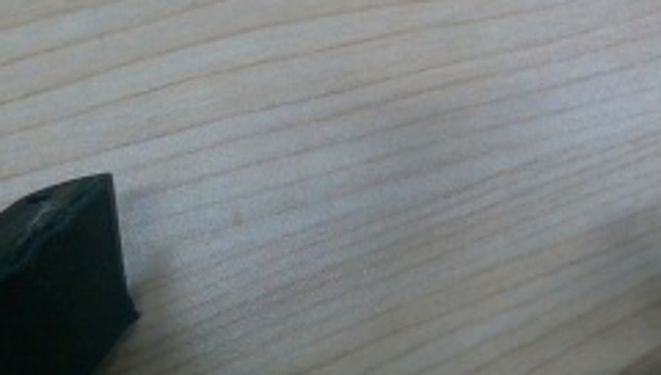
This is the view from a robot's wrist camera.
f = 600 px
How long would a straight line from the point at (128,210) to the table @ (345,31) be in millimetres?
Roughly 54 millimetres in a straight line.

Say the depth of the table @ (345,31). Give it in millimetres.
120 millimetres, roughly.

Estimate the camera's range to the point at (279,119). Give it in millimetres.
112 millimetres or so.

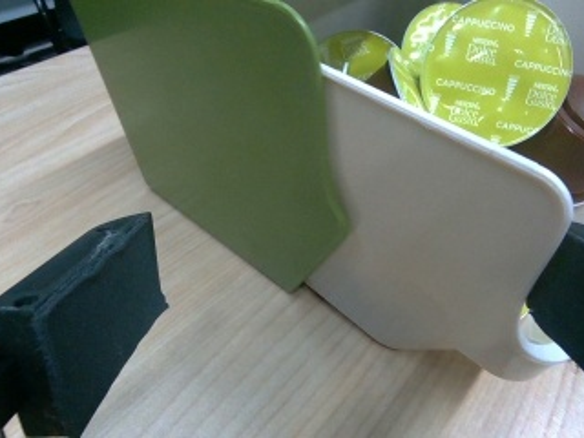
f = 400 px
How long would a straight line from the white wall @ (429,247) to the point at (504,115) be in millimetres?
Roughly 58 millimetres in a straight line.

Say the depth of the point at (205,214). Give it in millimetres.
205 millimetres, roughly.

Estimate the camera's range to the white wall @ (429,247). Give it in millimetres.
97 millimetres or so.

